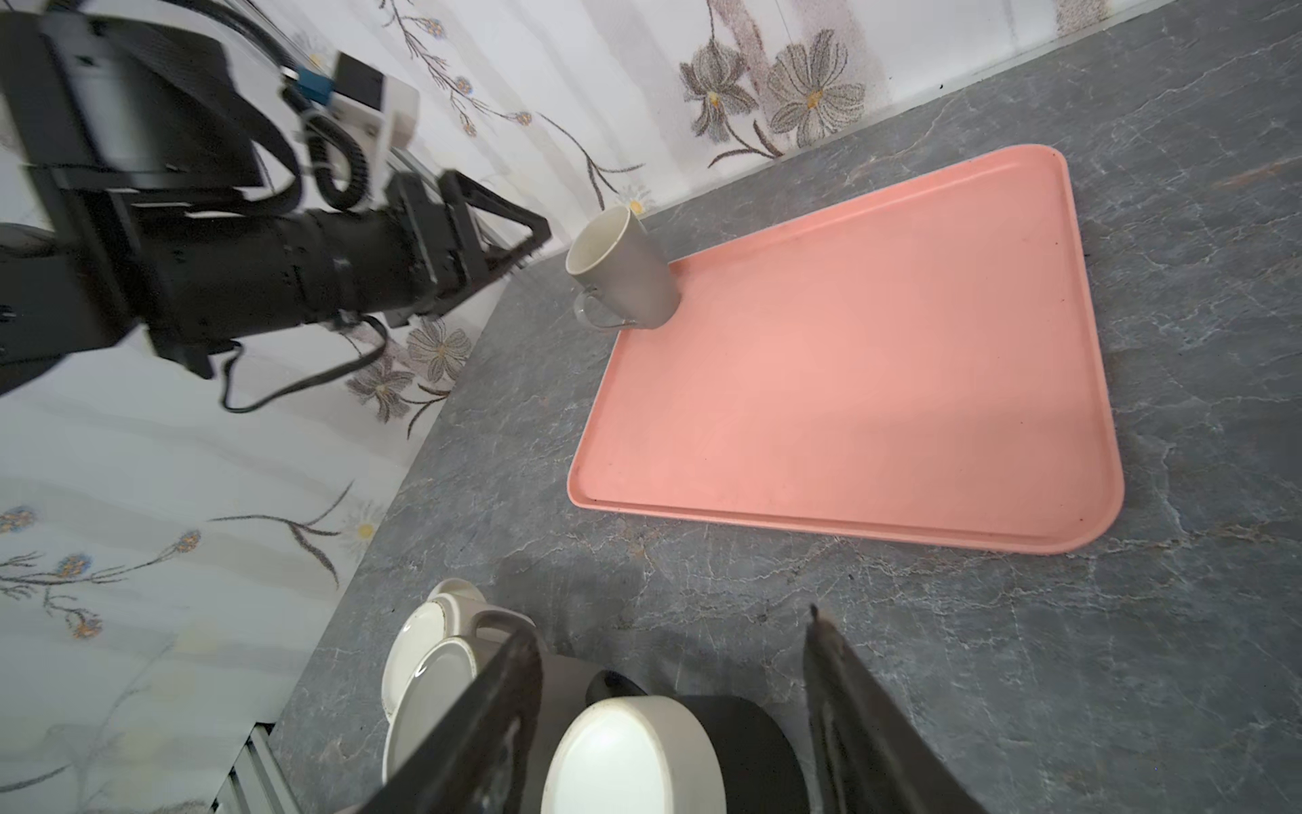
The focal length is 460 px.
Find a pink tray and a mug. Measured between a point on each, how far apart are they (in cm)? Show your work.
Pink tray: pixel (865, 385), depth ≈ 31.1 cm
Mug: pixel (617, 264), depth ≈ 41.4 cm
Difference across the image ≈ 20.7 cm
Depth difference = 41.4 − 31.1 = 10.3 cm
Total distance = √(difference across the image² + depth difference²) = √(20.7² + 10.3²) = 23.1 cm
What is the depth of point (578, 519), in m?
0.420
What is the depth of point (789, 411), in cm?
33.8
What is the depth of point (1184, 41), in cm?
30.1
